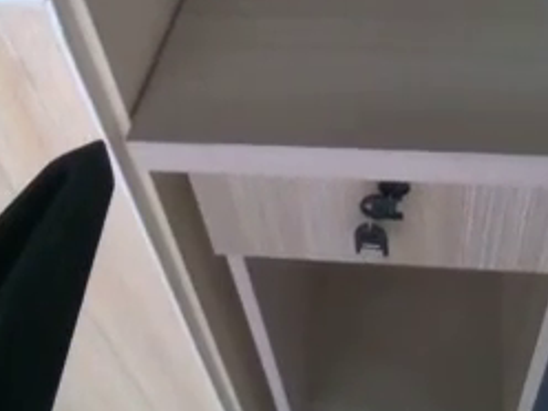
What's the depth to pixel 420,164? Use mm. 460 millimetres
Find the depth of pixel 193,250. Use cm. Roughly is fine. 64 centimetres
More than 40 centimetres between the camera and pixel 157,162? Yes
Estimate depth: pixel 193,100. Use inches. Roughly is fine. 20 inches
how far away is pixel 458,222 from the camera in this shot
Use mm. 516 millimetres
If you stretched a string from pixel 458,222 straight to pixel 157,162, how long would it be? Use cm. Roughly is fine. 22 centimetres
